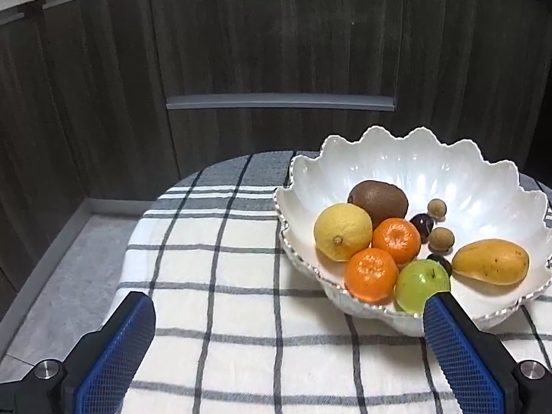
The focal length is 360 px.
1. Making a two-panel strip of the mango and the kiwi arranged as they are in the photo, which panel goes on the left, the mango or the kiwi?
the kiwi
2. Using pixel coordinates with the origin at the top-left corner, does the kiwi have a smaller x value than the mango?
yes
